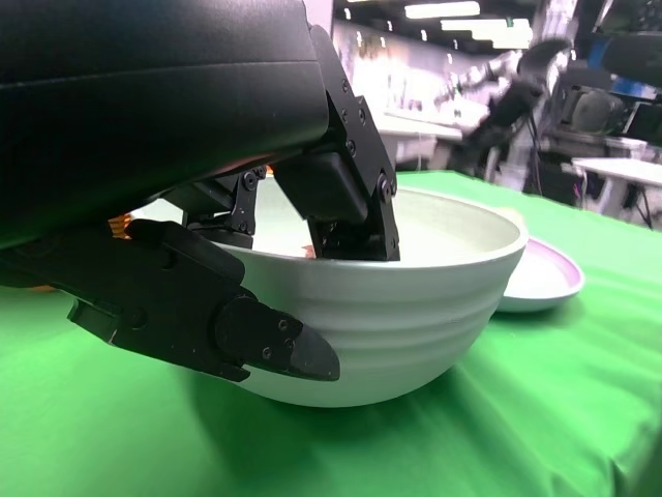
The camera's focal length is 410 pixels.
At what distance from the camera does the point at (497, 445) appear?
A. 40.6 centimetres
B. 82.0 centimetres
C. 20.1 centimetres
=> C
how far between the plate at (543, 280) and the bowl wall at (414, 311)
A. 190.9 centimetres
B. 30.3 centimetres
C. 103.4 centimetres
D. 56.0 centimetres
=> B
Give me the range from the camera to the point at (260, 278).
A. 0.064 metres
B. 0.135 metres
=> B
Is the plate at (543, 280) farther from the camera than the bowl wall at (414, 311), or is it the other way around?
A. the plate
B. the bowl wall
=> A
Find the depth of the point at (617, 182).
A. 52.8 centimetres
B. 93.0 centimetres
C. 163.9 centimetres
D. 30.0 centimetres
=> C
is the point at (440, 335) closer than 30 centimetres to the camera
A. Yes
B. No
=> A
